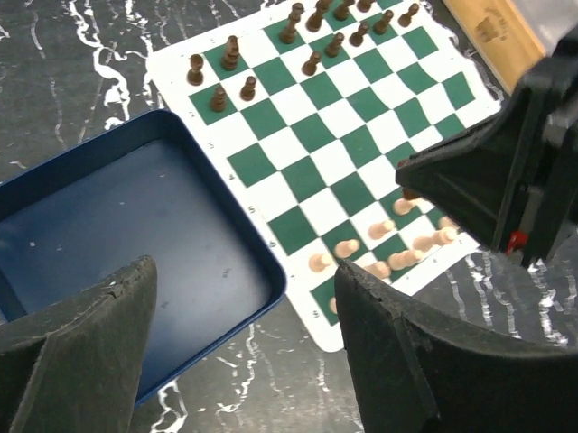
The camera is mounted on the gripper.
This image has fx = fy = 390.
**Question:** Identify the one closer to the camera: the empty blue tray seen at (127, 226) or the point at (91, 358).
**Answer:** the point at (91, 358)

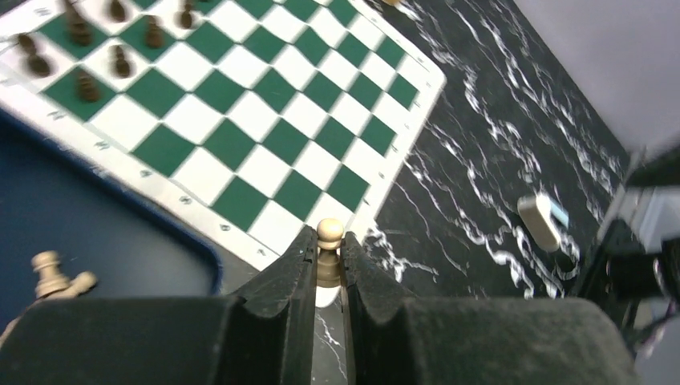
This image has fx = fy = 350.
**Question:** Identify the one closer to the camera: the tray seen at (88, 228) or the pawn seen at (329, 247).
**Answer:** the pawn

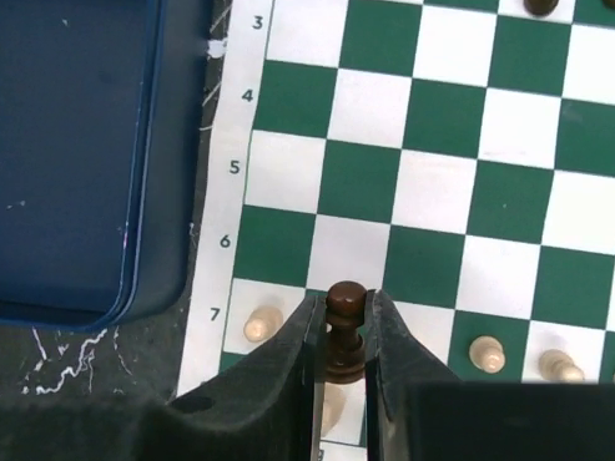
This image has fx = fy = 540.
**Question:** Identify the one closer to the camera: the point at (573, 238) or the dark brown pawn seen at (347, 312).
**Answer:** the dark brown pawn seen at (347, 312)

